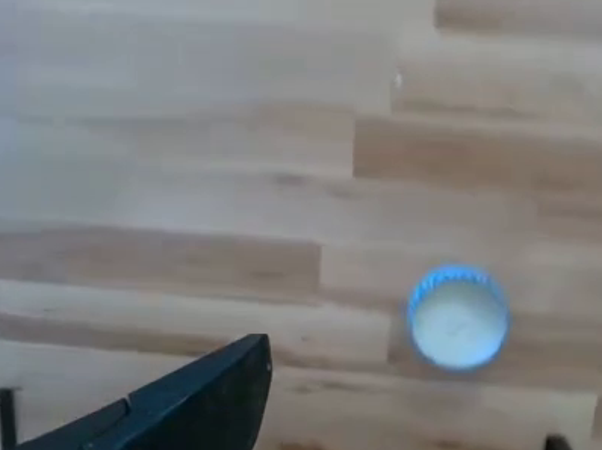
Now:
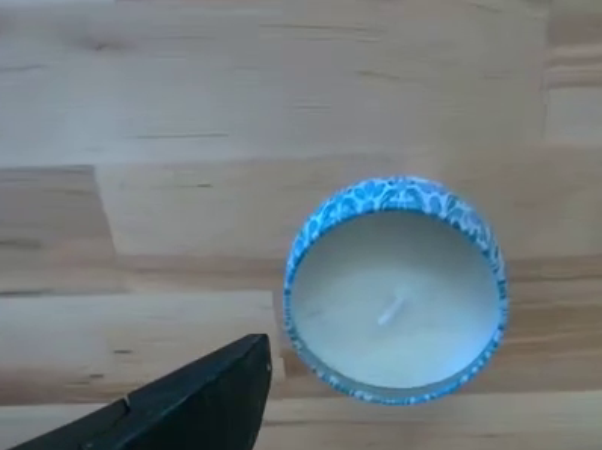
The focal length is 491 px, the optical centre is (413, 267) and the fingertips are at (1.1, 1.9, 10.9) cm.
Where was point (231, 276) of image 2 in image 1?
[372, 305]
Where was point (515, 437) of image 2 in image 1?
[506, 415]
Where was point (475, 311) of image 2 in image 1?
[492, 331]
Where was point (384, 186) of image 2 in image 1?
[460, 268]
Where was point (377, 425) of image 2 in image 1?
[429, 397]
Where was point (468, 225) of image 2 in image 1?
[495, 291]
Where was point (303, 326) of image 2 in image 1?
[415, 327]
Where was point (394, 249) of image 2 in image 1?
[462, 297]
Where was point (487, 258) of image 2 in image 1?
[502, 308]
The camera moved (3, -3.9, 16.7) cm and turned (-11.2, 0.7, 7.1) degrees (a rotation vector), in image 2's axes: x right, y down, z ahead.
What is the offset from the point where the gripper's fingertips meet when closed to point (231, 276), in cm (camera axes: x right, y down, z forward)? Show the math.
Match in image 1: (372, 305)
Lens distortion: small
Without the rotation = (372, 305) rotated by (11.2, -0.7, -7.1) degrees = (365, 214)
Shift in x = 365 - 231 = 134 px
Pixels from centre = 365 - 413 = -48 px
Depth = (focal length * move right - pixels from centre * move ahead) / shift = (491 * 3 - (-48) * 16.7) / 134 = (1473 - (-801.6)) / 134 = 2274.6 / 134 = 17.0 cm
Right of the camera = (x - centre x) * depth / focal length = (231 - 413) * 17.0 / 491 = -6.3 cm
Down from the camera = (y - centre y) * depth / focal length = (276 - 267) * 17.0 / 491 = 0.3 cm
Offset = (right, down, depth) - fingertips = (-6.3, 0.3, 17.0) - (1.1, 1.9, 10.9) = (-7.4, -1.6, 6.1) cm
If I closed now, would that point be between the fingertips? no
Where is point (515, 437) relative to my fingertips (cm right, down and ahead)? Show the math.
Match in image 1: (506, 415)
Lens distortion: small
Without the rotation = (506, 415) rotated by (11.2, -0.7, -7.1) degrees = (508, 303)
Shift in y = 303 - 437 = -134 px
Pixels from centre = 303 - 267 = 36 px
Depth = (focal length * move down - pixels from centre * move ahead) / shift = (491 * (-3.9) - 36 * 16.7) / (-134) = (-1914.9 - 601.2) / (-134) = -2516.1 / (-134) = 18.8 cm
Right of the camera = (x - centre x) * depth / focal length = (515 - 413) * 18.8 / 491 = 3.9 cm
Down from the camera = (y - centre y) * depth / focal length = (437 - 267) * 18.8 / 491 = 6.5 cm
Offset = (right, down, depth) - fingertips = (3.9, 6.5, 18.8) - (1.1, 1.9, 10.9) = (2.8, 4.6, 7.9) cm
If I closed now, would that point be between the fingertips? no
